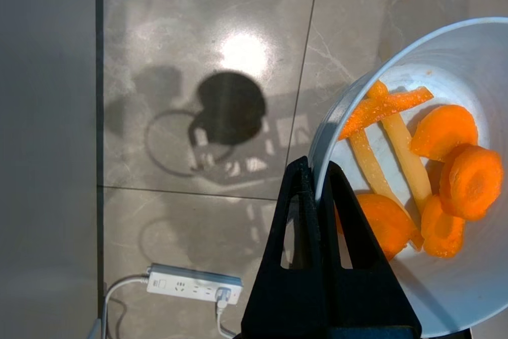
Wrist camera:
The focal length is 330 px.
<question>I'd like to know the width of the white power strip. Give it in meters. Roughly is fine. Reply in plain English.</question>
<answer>The span of the white power strip from edge to edge is 0.06 m.</answer>
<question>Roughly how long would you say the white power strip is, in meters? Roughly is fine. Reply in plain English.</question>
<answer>Physically, the white power strip is about 0.21 m in length.</answer>
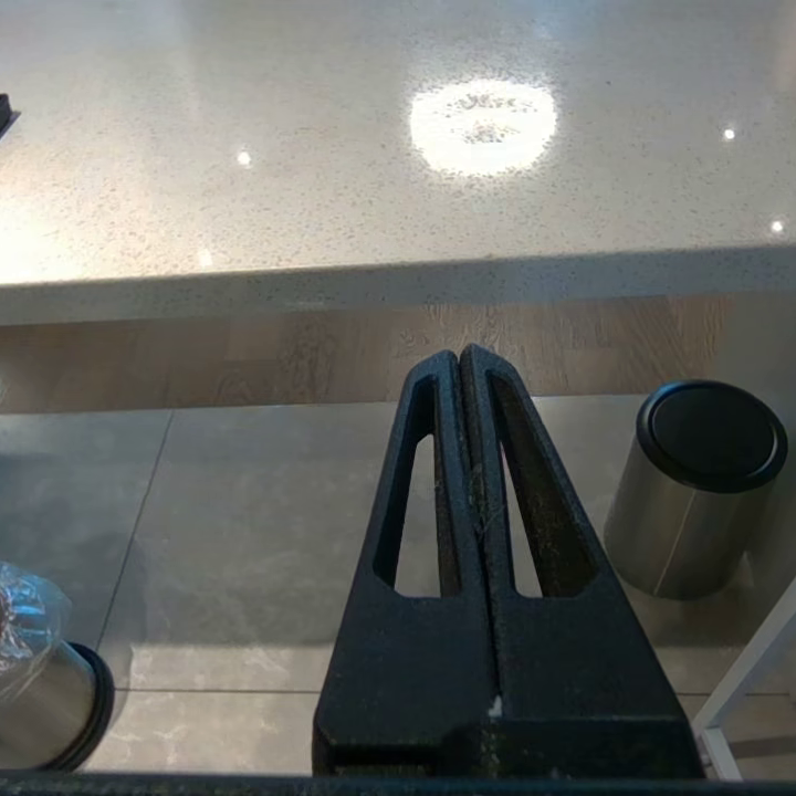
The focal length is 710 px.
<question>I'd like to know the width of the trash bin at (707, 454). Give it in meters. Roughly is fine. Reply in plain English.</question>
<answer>The span of the trash bin at (707, 454) from edge to edge is 0.19 m.</answer>
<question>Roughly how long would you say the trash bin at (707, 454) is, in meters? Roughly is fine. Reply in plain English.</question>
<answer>Physically, the trash bin at (707, 454) is about 0.36 m in length.</answer>
